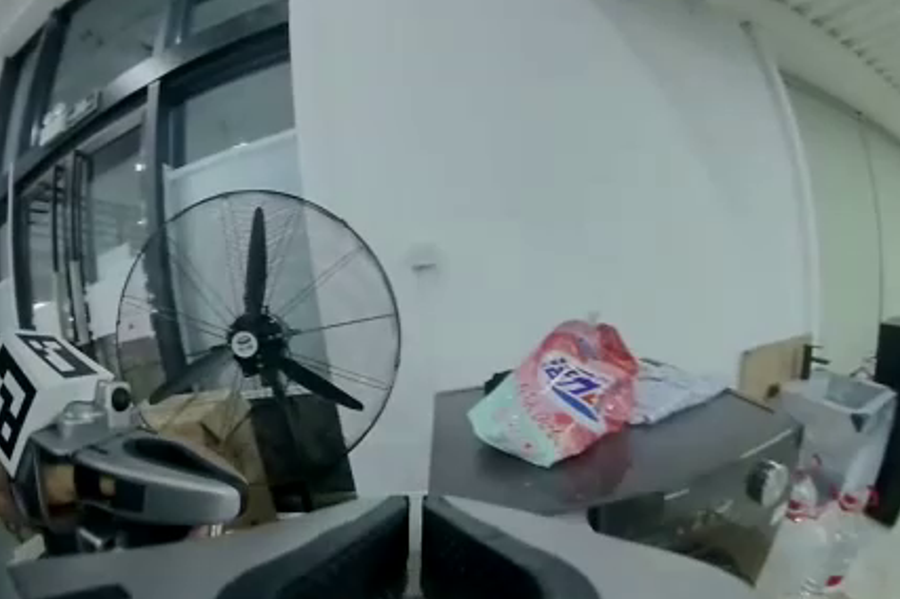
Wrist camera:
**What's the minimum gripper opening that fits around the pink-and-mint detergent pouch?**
16.4 cm

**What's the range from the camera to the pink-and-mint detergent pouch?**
44.4 cm

